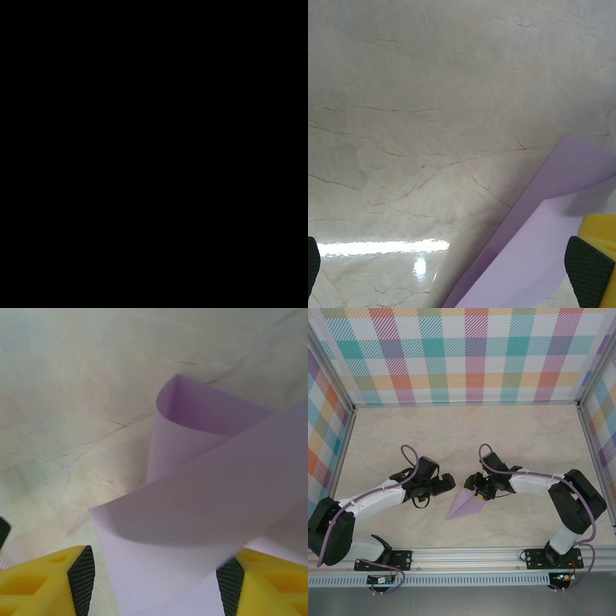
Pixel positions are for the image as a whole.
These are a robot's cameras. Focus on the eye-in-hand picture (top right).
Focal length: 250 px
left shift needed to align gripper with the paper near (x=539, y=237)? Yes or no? No
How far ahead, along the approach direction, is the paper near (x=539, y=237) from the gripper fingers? 2.8 in
